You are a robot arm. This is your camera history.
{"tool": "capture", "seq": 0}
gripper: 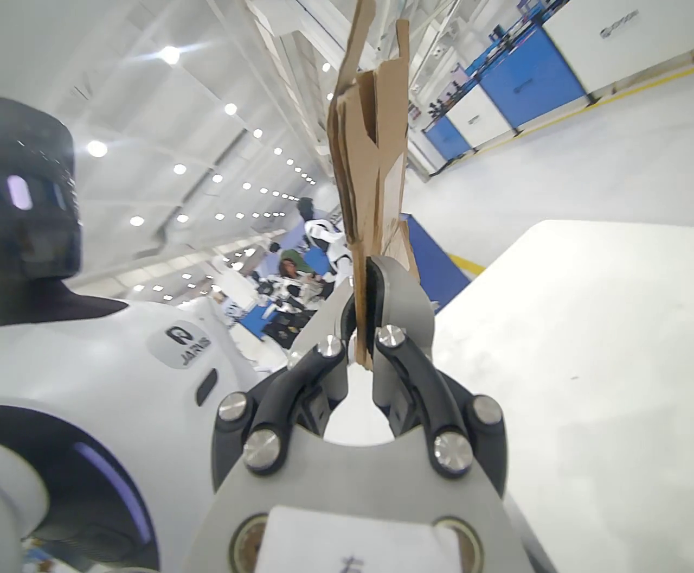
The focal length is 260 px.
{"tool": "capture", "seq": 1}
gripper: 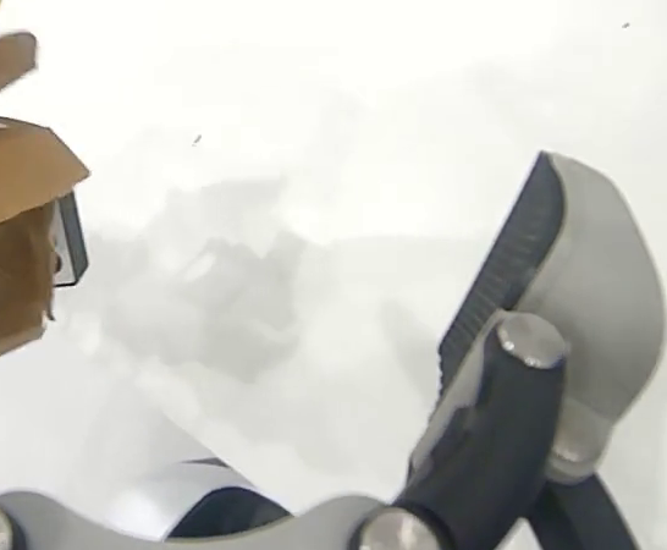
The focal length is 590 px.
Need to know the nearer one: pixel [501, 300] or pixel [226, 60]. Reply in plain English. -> That's pixel [501, 300].
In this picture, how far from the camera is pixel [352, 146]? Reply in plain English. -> About 1.4 feet.
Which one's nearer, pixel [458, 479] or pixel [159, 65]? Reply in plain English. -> Should be pixel [458, 479].
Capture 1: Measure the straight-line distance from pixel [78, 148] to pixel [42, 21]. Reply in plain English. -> It comes to 0.8 feet.
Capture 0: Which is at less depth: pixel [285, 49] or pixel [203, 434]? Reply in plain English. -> Closer: pixel [203, 434]
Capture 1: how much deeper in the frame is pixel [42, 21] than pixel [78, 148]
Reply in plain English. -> The gap is 0.3 feet.
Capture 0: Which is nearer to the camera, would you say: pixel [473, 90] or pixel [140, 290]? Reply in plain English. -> Going with pixel [473, 90].
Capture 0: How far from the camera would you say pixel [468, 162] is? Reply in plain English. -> Somewhere near 17.5 feet.
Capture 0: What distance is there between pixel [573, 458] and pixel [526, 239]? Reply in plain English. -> Around 2.2 feet.
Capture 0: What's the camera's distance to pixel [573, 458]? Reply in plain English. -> It's roughly 1.2 feet from the lens.
